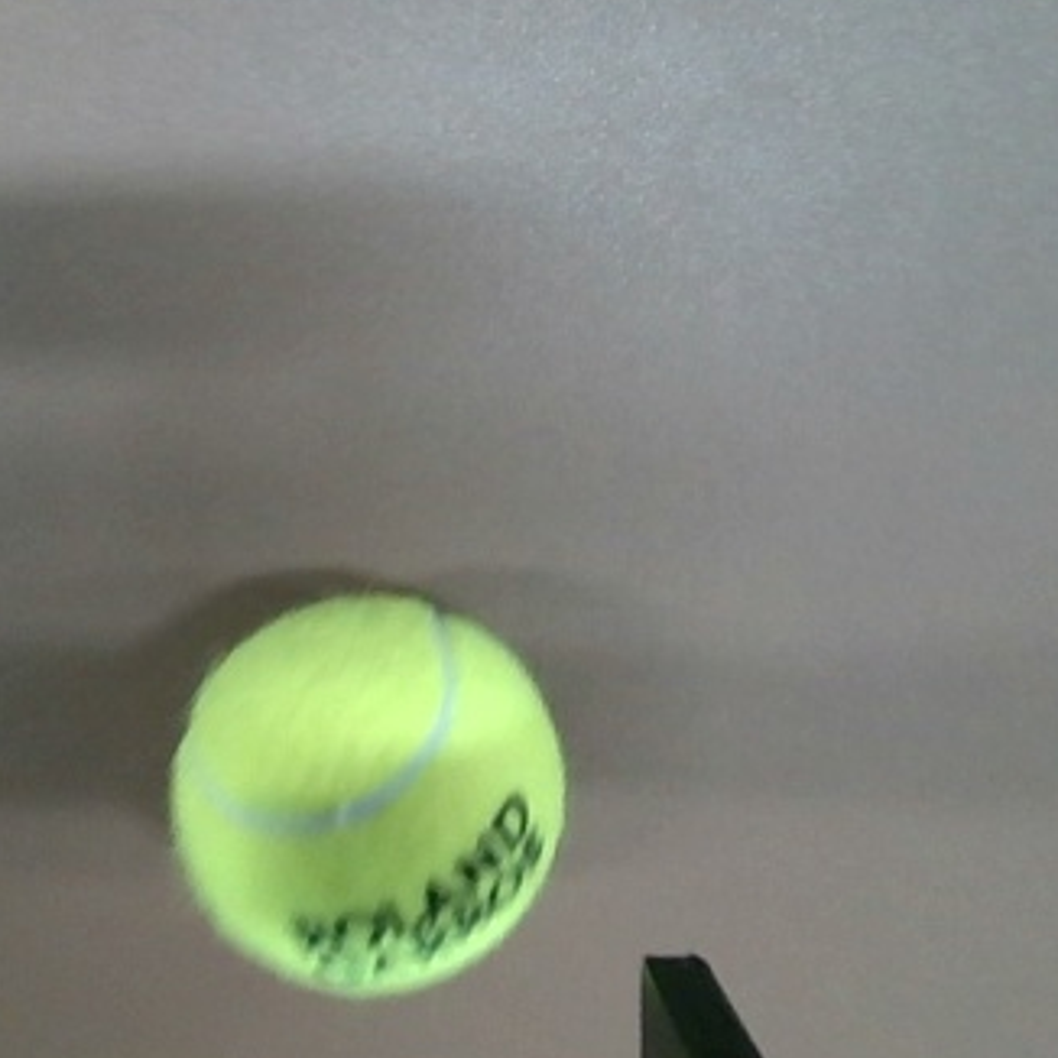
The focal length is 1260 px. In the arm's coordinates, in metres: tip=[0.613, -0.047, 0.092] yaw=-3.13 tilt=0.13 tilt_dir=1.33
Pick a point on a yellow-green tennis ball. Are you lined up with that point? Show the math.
Yellow-green tennis ball: at (371, 757)
Where the gripper would land: (288, 870)
Offset right in the picture: about 0.012 m
Offset up in the picture: about 0.017 m
Picture right, in the arm's axes = (cos(yaw), sin(yaw)) = (cos(-3.13), sin(-3.13)) = (-1.000, -0.012)
Picture up, in the arm's axes = (-sin(yaw), cos(yaw)) = (0.012, -1.000)
Move = offset right * picture right + offset up * picture up = 0.012 * (-1.000, -0.012) + 0.017 * (0.012, -1.000) = (-0.012, -0.017) m
Target = tip + move = (0.613, -0.047) + (-0.012, -0.017) = (0.601, -0.064) m
Distance to move = sqrt((-0.012)^2 + (-0.017)^2) = 0.021 m
Lined up (within 0.02 m)? 0.021 >= 0.02, so no
